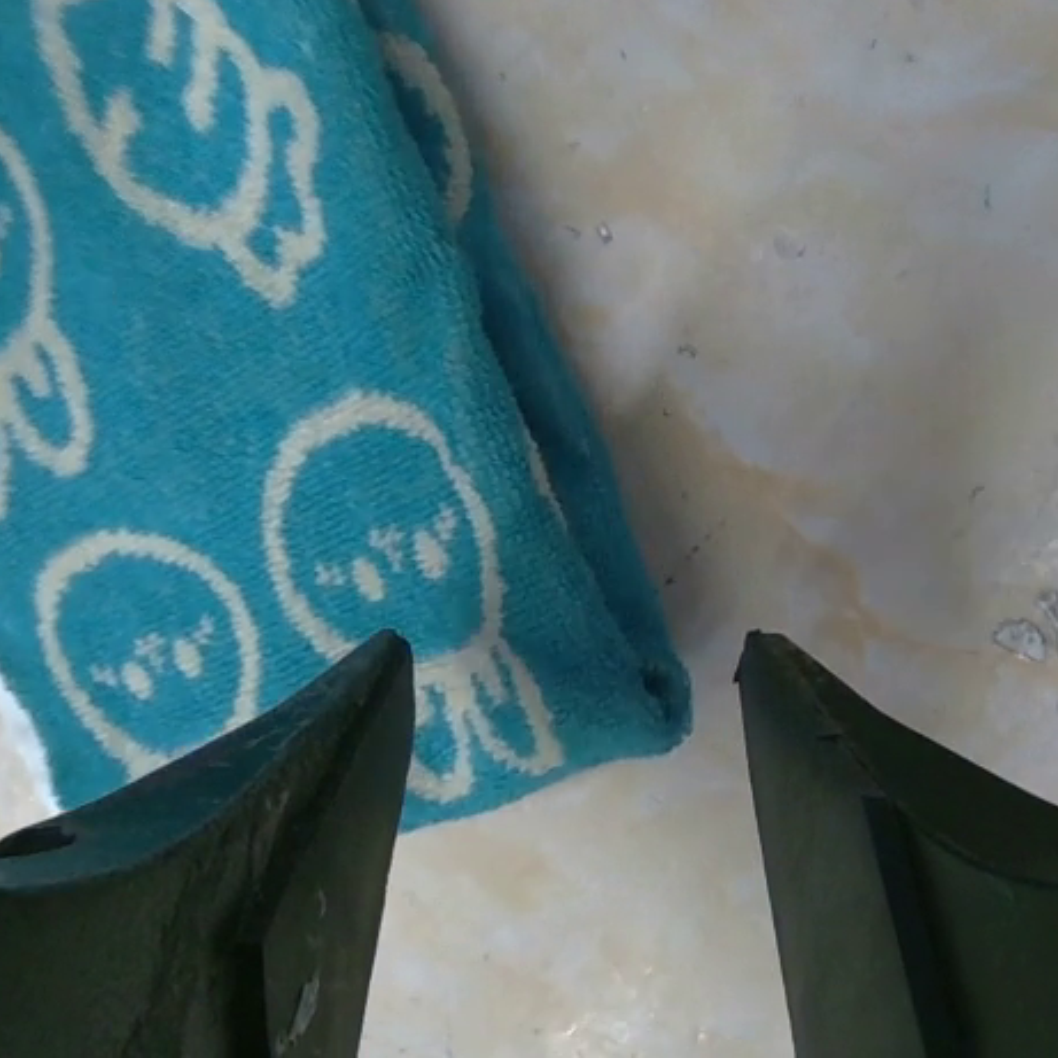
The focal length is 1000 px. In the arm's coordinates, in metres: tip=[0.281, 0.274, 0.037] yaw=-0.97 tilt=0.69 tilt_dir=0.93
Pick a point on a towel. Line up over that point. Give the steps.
Towel: pixel (118, 203)
Going straight down, the gripper lands at: (587, 644)
Error right in the picture ≈ -0.078 m
Error up in the picture ≈ 0.065 m
Picture right, in the arm's axes = (cos(yaw), sin(yaw)) = (cos(-0.97), sin(-0.97)) = (0.565, -0.825)
Picture up, in the arm's axes = (-sin(yaw), cos(yaw)) = (0.825, 0.565)
Move = error right × picture right + error up × picture up = -0.078 × (0.565, -0.825) + 0.065 × (0.825, 0.565) = (0.010, 0.101) m
New position = tip + move = (0.281, 0.274) + (0.010, 0.101) = (0.291, 0.375) m
Length of the move = √(0.010² + 0.101²) = 0.101 m
Already lined up (within 0.02 m)? 0.101 ≥ 0.02, so no
